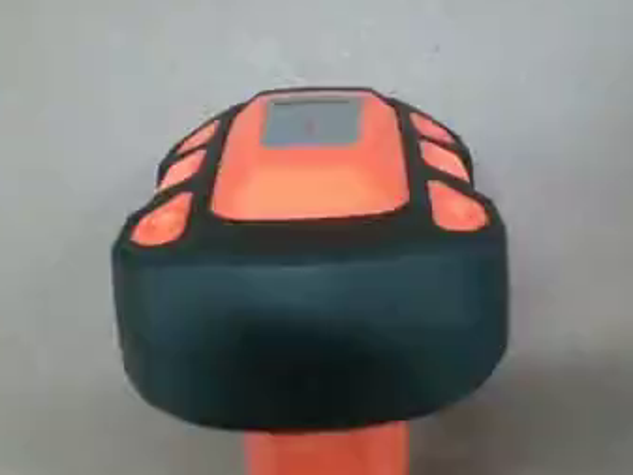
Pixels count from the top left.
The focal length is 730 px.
The depth of the spot at (278, 417) is 9 cm.
The spot at (626, 68) is at a depth of 19 cm.
The distance of the spot at (278, 417) from the spot at (153, 421) is about 13 cm.
